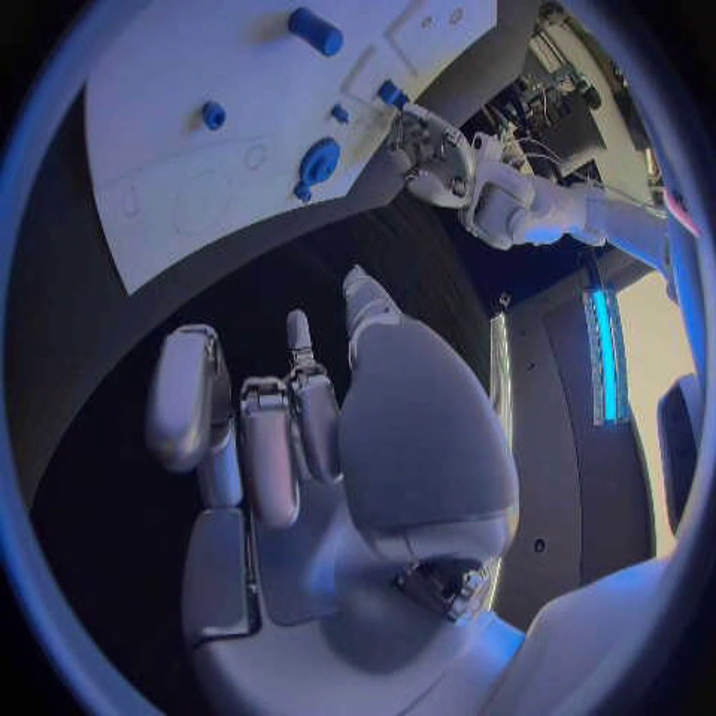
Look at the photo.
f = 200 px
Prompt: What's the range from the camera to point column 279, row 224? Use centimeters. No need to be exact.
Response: 30 cm

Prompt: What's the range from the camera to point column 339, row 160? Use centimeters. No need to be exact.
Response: 25 cm

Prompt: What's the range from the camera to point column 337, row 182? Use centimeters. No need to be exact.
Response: 31 cm

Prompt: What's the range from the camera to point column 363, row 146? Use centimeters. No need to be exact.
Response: 26 cm

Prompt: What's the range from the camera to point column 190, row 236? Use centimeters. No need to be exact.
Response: 15 cm

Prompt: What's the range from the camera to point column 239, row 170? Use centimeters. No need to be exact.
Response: 14 cm

